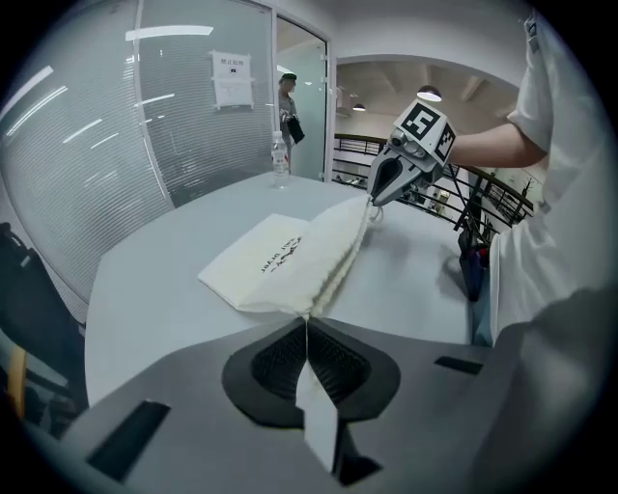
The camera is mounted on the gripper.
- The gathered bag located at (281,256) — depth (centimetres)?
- Approximately 27.6cm.
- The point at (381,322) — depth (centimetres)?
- Approximately 18.1cm.
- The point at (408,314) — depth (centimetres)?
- Approximately 18.5cm.
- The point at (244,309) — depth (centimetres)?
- Approximately 19.7cm.
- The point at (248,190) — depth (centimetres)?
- Approximately 58.2cm.
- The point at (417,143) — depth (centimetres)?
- Approximately 17.6cm.
